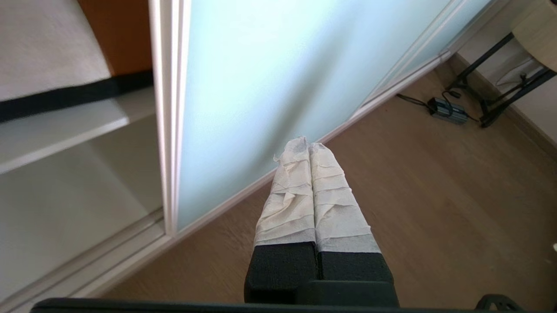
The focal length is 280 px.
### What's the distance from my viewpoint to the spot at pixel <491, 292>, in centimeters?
121 cm

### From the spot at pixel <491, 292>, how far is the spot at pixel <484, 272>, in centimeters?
8 cm

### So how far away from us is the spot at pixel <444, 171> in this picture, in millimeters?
1438 mm

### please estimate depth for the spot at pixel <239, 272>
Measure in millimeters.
888 mm

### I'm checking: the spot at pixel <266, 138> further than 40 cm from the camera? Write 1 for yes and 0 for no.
1

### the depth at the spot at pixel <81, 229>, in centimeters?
75 cm

